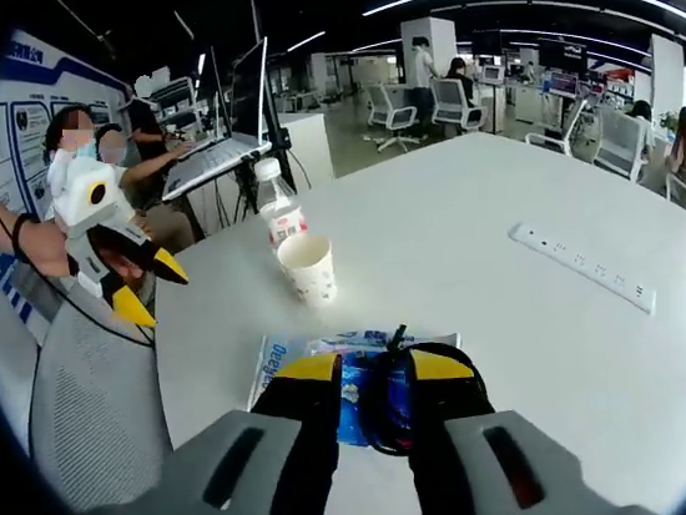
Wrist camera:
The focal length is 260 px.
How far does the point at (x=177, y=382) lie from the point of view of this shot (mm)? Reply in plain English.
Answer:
The camera is 265 millimeters from the point at (x=177, y=382).
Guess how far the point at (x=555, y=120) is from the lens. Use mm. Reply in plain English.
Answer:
2456 millimeters.
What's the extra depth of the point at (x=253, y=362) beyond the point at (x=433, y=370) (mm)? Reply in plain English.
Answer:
Around 199 millimeters deeper.
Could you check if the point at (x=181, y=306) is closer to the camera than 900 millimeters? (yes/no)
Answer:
Yes.
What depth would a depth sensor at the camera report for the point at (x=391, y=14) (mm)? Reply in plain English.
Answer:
3389 millimeters or so.
